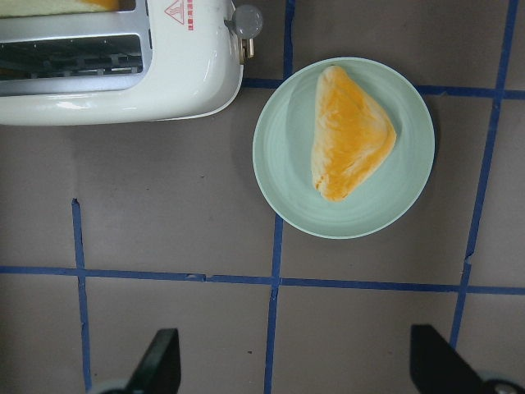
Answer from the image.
Which way should you move, and how far in each direction, so you point directly at the lever at pixel (246, 21)? Answer: 3 cm to the left; 17 cm up.
Along the line the hand is pointing, how far ahead of the fingertips does the lever at pixel (246, 21) lie? Answer: ~15 cm.
